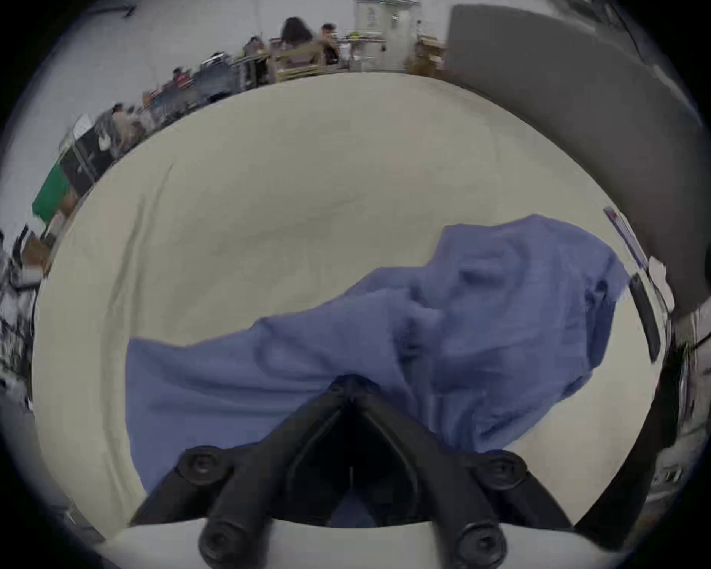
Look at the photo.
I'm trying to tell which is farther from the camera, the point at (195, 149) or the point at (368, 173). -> the point at (195, 149)
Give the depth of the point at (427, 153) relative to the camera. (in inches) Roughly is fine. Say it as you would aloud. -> ten inches
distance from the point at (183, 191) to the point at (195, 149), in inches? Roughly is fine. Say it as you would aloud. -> eight inches
